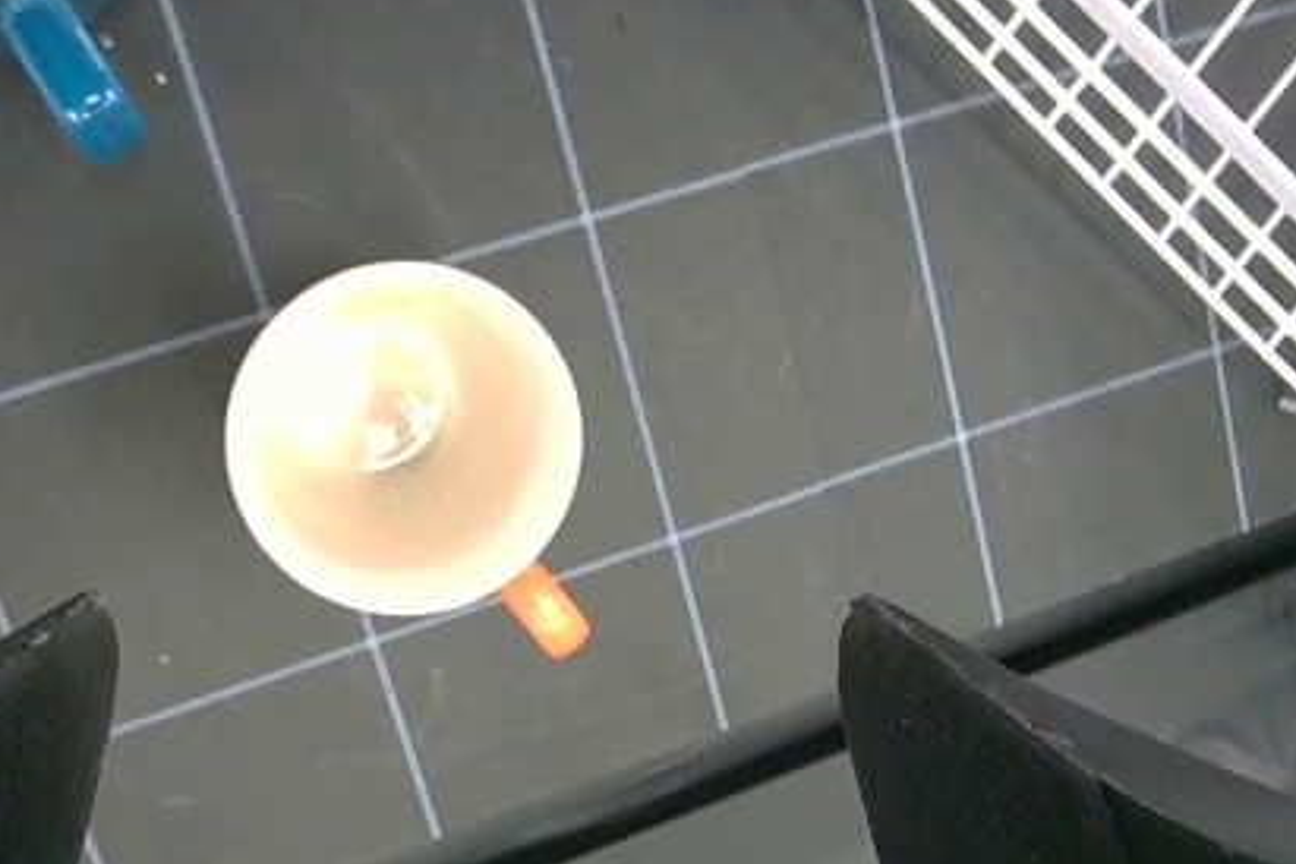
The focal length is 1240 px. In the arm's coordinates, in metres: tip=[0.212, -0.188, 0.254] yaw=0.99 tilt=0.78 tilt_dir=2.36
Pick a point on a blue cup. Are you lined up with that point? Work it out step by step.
Blue cup: at (36, 23)
Spot straight below the gripper: (337, 446)
Error right in the picture ≈ -0.068 m
Error up in the picture ≈ 0.099 m
Picture right, in the arm's axes = (cos(yaw), sin(yaw)) = (cos(0.99), sin(0.99)) = (0.549, 0.836)
Picture up, in the arm's axes = (-sin(yaw), cos(yaw)) = (-0.836, 0.549)
Move = error right * picture right + error up * picture up = -0.068 * (0.549, 0.836) + 0.099 * (-0.836, 0.549) = (-0.120, -0.002) m
Goal = tip + move = (0.212, -0.188) + (-0.120, -0.002) = (0.092, -0.190) m
Distance to move = sqrt((-0.120)^2 + (-0.002)^2) = 0.120 m
Lined up (within 0.02 m)? 0.120 >= 0.02, so no
